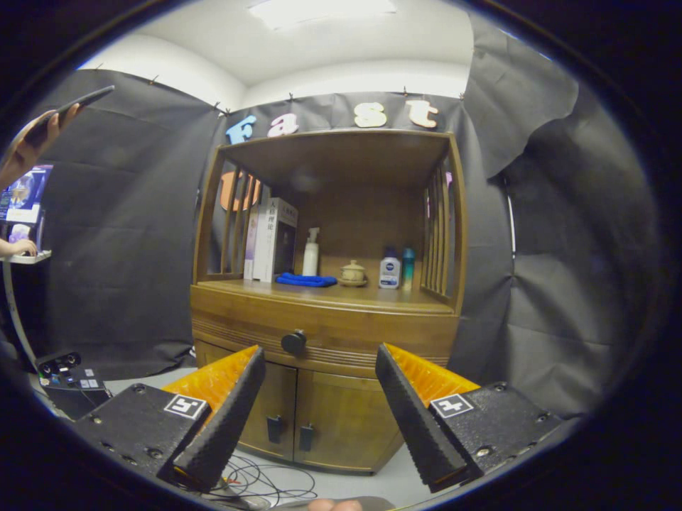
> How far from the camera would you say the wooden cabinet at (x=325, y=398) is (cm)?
Maybe 35.9 cm.
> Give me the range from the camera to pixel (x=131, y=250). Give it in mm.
Its depth is about 787 mm.
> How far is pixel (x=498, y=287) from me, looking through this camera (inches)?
That's 31.8 in.
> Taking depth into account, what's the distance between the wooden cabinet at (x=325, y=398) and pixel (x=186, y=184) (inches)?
My estimate is 56.3 in.
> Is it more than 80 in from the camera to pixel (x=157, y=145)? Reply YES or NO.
NO.
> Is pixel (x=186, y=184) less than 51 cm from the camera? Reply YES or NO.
NO.
